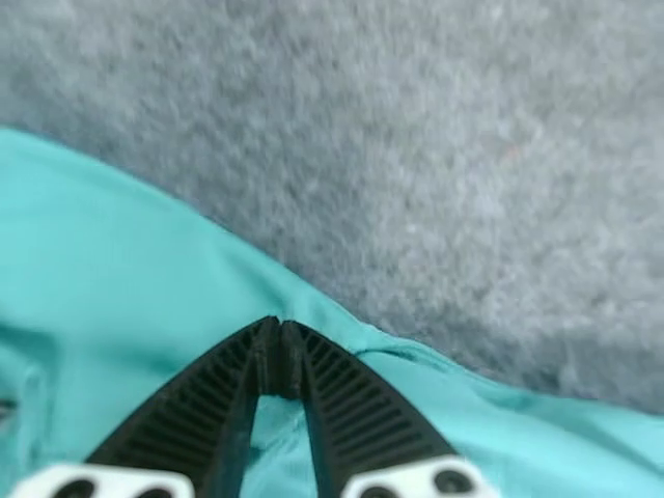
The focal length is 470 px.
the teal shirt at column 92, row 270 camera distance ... 12.5 cm
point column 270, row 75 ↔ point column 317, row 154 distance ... 2.9 cm
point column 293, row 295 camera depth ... 13.0 cm
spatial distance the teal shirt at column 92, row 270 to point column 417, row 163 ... 9.7 cm
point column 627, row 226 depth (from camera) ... 14.0 cm
